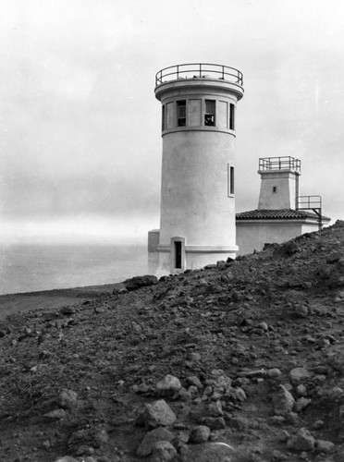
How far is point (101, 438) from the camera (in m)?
6.355
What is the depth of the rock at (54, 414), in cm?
705.9
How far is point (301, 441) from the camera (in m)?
6.000
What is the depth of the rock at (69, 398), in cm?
732.8
